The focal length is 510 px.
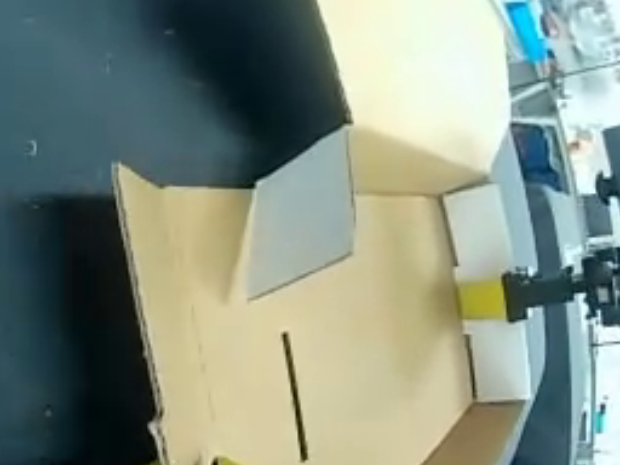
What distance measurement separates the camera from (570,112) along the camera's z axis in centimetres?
413.5

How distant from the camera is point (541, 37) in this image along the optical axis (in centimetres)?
180.2

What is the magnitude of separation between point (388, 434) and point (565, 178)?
4456mm

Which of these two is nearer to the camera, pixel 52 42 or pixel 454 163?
pixel 52 42

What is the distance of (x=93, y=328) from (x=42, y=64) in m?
0.066

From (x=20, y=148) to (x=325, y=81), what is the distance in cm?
15.3

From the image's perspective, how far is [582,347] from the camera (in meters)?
1.415

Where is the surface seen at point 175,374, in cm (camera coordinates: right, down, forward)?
(-2.8, 3.0, 10.3)

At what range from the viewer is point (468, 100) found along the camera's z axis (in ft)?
0.833

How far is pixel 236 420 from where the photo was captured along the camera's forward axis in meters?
0.138

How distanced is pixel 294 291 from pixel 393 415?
8.7 cm

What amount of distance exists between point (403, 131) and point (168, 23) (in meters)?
0.089

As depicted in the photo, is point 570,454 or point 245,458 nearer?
point 245,458

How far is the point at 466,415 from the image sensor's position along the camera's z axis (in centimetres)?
29.7

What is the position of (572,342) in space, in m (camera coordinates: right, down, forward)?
(0.672, 0.249, 1.141)

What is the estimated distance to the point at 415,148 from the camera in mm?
199

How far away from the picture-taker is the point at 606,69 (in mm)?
3900

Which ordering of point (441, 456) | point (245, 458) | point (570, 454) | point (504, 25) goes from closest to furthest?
1. point (245, 458)
2. point (441, 456)
3. point (570, 454)
4. point (504, 25)

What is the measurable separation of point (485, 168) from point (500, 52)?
92mm

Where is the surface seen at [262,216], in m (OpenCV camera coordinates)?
(-0.014, -0.005, 0.154)

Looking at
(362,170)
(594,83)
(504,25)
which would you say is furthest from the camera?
(594,83)

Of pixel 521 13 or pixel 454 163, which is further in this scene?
pixel 521 13

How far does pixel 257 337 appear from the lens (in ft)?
0.495
